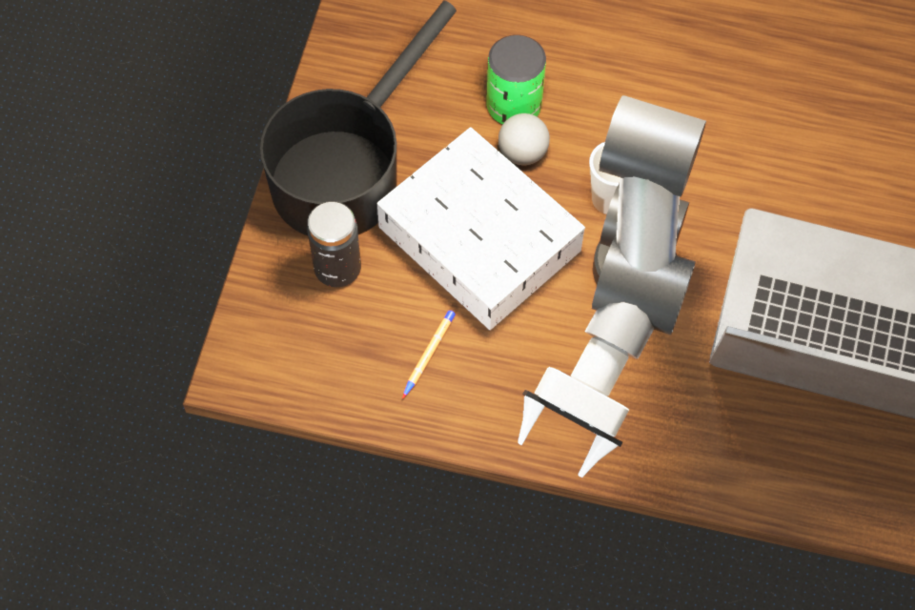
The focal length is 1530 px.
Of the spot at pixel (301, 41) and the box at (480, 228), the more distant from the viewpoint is the spot at pixel (301, 41).
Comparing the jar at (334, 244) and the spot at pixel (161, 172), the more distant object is the spot at pixel (161, 172).
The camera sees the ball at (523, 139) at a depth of 195 centimeters.
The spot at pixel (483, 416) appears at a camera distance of 185 centimeters.
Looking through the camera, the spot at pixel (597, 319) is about 156 centimeters away.
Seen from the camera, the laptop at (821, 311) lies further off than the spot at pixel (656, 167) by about 41 centimeters.
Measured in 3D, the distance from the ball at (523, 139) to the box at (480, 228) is 14 centimeters.
